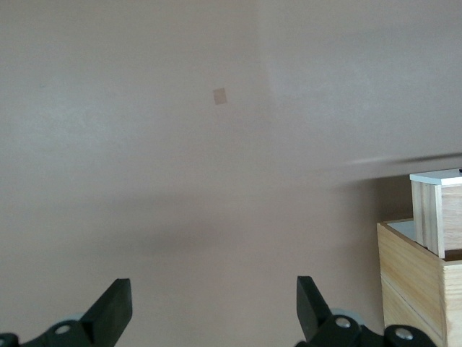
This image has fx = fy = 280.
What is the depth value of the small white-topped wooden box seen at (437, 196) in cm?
39.1

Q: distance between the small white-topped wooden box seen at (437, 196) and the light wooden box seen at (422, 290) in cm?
15.4

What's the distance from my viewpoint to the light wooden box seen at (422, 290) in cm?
43.1

